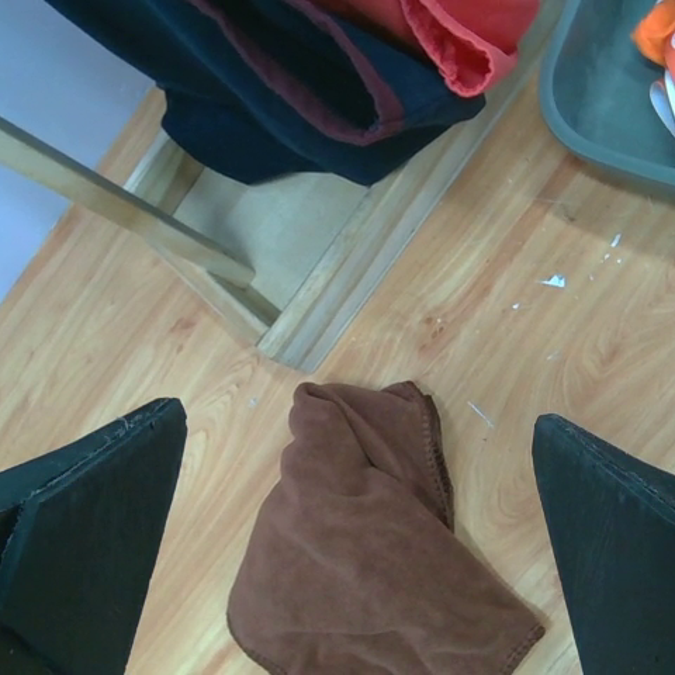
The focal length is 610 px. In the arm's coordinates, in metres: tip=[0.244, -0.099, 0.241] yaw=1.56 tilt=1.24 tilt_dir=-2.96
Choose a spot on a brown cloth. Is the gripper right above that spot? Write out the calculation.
Brown cloth: at (367, 596)
Where the gripper would land: (559, 492)
Offset right in the picture ≈ -0.094 m
Offset up in the picture ≈ -0.056 m
Picture right, in the arm's axes = (cos(yaw), sin(yaw)) = (cos(1.56), sin(1.56)) = (0.011, 1.000)
Picture up, in the arm's axes = (-sin(yaw), cos(yaw)) = (-1.000, 0.011)
Move = offset right · picture right + offset up · picture up = -0.094 · (0.011, 1.000) + (-0.056) · (-1.000, 0.011) = (0.055, -0.095) m
New position = tip + move = (0.244, -0.099) + (0.055, -0.095) = (0.299, -0.194) m
Length of the move = √(0.055² + (-0.095)²) = 0.110 m
Lined up (within 0.02 m)? 0.110 ≥ 0.02, so no
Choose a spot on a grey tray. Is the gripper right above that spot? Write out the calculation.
Grey tray: at (595, 120)
Where the gripper would land: (559, 492)
Offset right in the picture ≈ 0.044 m
Offset up in the picture ≈ 0.225 m
Picture right, in the arm's axes = (cos(yaw), sin(yaw)) = (cos(1.56), sin(1.56)) = (0.011, 1.000)
Picture up, in the arm's axes = (-sin(yaw), cos(yaw)) = (-1.000, 0.011)
Move = offset right · picture right + offset up · picture up = 0.044 · (0.011, 1.000) + 0.225 · (-1.000, 0.011) = (-0.225, 0.046) m
New position = tip + move = (0.244, -0.099) + (-0.225, 0.046) = (0.019, -0.053) m
Length of the move = √((-0.225)² + 0.046²) = 0.230 m
Lined up (within 0.02 m)? 0.230 ≥ 0.02, so no
